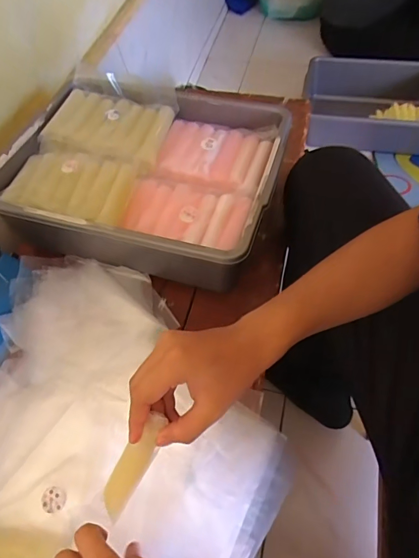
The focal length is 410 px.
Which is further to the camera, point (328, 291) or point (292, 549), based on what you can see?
point (292, 549)

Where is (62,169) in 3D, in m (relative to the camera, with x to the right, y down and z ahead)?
(-0.210, -0.156, 0.581)

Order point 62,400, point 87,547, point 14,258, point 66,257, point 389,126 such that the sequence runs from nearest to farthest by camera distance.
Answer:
1. point 87,547
2. point 62,400
3. point 14,258
4. point 66,257
5. point 389,126

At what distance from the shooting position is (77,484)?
44.0cm

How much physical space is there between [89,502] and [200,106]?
1.890ft

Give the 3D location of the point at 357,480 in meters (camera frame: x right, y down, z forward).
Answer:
(0.262, 0.356, 0.720)

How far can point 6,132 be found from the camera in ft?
2.517

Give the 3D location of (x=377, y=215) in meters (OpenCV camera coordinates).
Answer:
(0.239, -0.090, 0.578)

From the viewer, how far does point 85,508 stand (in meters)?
0.423

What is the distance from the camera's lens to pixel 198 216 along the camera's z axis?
0.536 meters

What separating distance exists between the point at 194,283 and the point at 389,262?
27.4 cm

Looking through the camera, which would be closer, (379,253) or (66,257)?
(379,253)

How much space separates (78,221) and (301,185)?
303 millimetres

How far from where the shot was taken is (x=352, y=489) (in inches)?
28.20

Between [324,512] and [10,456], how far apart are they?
532 millimetres

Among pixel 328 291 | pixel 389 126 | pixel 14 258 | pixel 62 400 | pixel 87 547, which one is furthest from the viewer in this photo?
pixel 389 126

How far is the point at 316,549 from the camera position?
0.675m

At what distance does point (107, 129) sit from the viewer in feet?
2.071

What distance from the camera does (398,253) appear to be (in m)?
0.398

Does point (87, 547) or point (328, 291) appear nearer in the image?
point (87, 547)

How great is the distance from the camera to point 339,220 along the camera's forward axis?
593 millimetres

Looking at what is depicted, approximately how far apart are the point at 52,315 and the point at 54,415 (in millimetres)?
139

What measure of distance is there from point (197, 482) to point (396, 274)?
29.8cm
